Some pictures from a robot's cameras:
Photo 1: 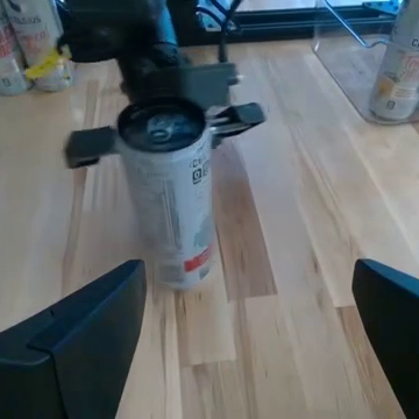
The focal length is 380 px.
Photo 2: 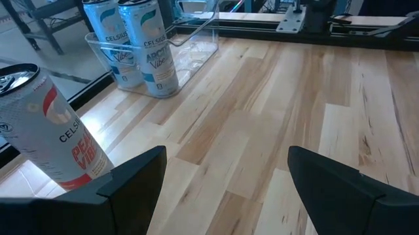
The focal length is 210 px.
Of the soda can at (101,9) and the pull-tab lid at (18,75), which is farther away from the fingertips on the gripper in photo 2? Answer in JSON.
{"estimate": "soda can"}
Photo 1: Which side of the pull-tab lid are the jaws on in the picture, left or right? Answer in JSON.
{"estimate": "right"}
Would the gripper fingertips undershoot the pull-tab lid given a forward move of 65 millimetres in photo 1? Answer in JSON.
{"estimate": true}
